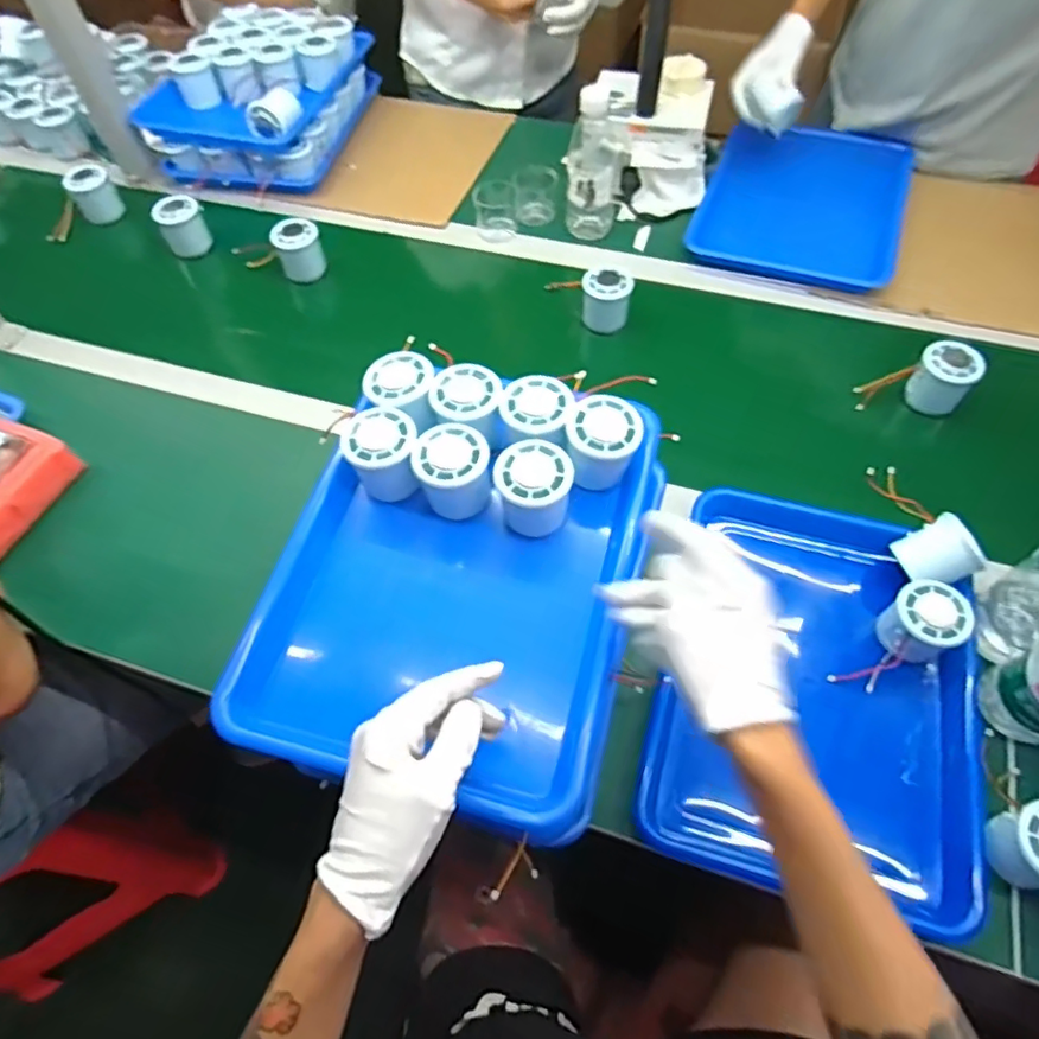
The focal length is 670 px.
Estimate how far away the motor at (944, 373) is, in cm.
72.4
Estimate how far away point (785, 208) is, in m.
0.905
